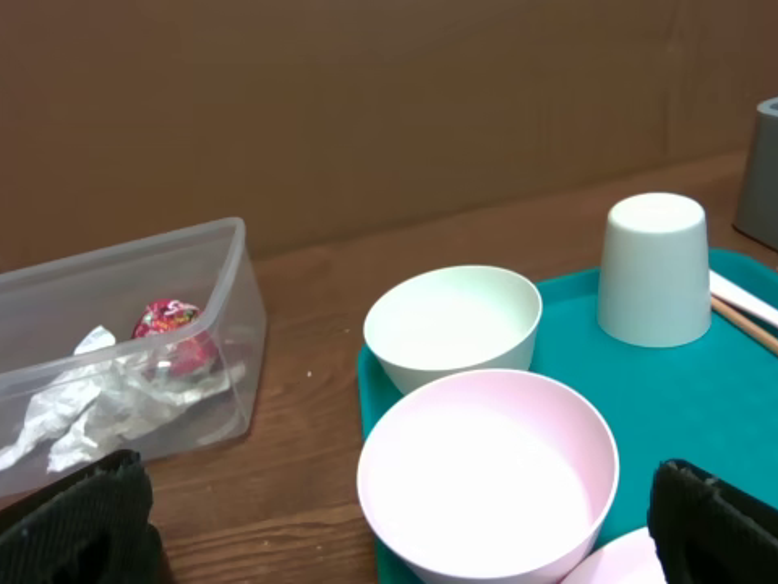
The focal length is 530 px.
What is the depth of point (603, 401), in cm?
32.0
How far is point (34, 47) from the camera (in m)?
0.504
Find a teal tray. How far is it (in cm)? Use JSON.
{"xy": [704, 403], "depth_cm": 30.2}
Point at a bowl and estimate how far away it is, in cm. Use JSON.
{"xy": [453, 323], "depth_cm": 40.2}
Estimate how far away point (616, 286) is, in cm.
34.8
